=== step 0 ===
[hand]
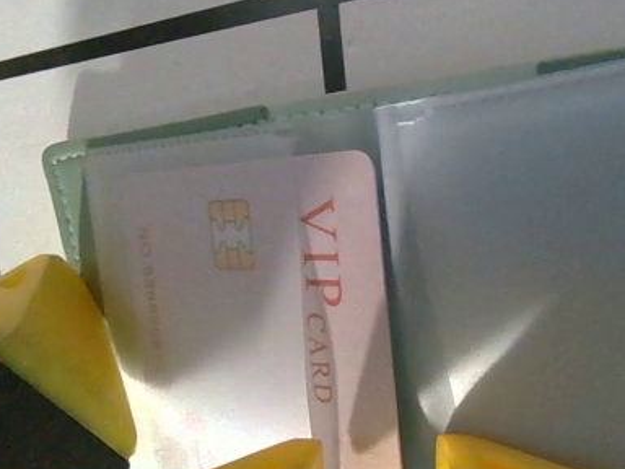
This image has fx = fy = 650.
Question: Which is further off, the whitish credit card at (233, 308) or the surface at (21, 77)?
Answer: It would be the surface at (21, 77).

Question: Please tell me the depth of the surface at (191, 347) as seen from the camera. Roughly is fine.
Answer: I'd estimate 5 in.

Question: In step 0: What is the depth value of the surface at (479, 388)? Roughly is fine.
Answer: It's 4 in away.

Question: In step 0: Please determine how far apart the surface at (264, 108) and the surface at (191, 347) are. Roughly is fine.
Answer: They're about 2 in apart.

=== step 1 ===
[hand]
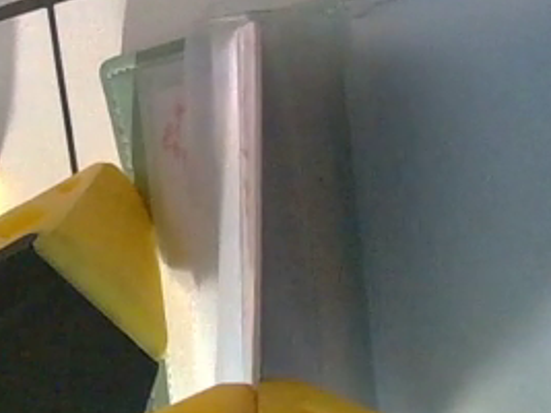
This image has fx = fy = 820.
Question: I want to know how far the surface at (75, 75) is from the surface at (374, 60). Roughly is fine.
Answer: Just about 4 in.

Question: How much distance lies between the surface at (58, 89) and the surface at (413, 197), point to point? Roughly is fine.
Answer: Around 5 in, point to point.

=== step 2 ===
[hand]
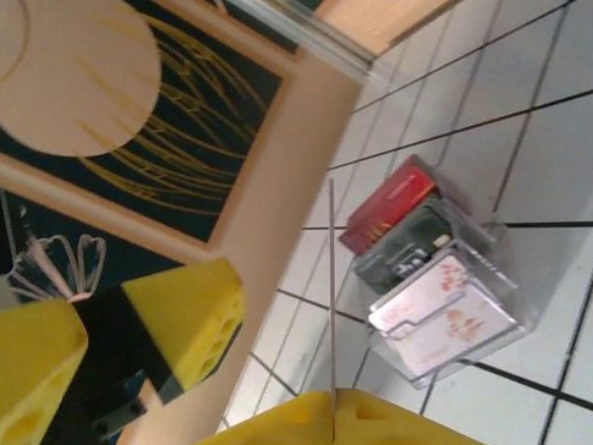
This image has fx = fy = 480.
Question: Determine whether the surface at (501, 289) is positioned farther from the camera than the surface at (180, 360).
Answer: Yes.

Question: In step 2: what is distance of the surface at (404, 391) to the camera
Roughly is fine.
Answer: Roughly 14 in.

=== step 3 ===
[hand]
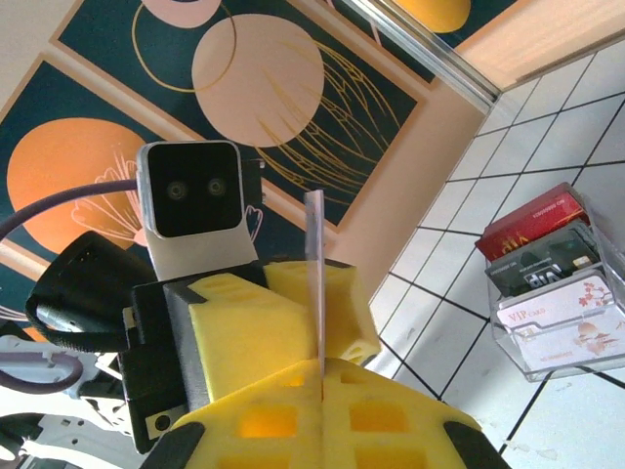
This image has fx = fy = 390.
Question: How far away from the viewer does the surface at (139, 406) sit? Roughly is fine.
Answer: Roughly 6 in from the viewpoint.

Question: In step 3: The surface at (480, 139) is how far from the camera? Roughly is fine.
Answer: Roughly 27 in from the viewpoint.

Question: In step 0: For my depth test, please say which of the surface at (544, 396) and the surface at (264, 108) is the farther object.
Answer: the surface at (264, 108)

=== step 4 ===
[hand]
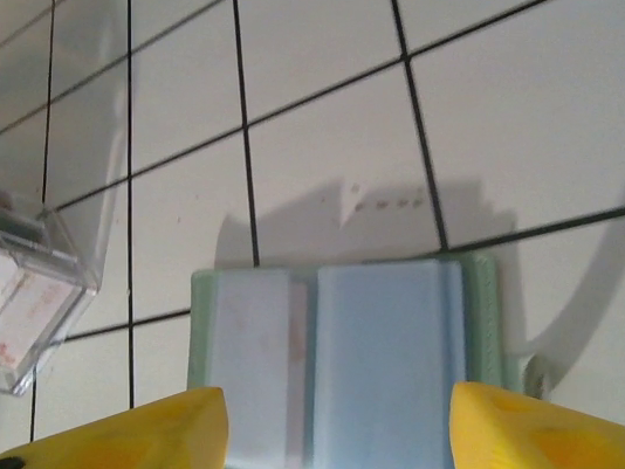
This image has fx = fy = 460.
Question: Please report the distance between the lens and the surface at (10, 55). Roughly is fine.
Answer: Close to 18 in.

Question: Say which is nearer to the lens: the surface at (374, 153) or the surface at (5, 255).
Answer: Pretty sure it's the surface at (374, 153).

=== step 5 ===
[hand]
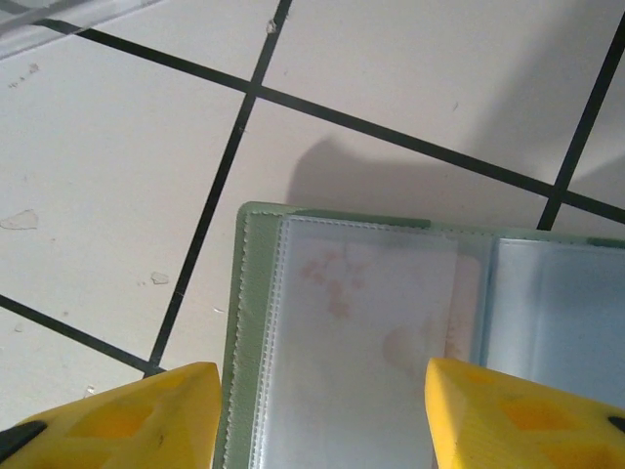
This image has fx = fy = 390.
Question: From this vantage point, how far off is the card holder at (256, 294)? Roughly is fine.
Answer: About 5 in.

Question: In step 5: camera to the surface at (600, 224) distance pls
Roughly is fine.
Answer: It's about 4 in away.

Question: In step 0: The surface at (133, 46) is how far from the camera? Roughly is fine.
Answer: Roughly 5 in from the viewpoint.

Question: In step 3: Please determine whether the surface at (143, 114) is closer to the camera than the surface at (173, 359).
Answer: No.

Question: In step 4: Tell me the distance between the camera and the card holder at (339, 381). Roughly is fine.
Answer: Maybe 8 in.

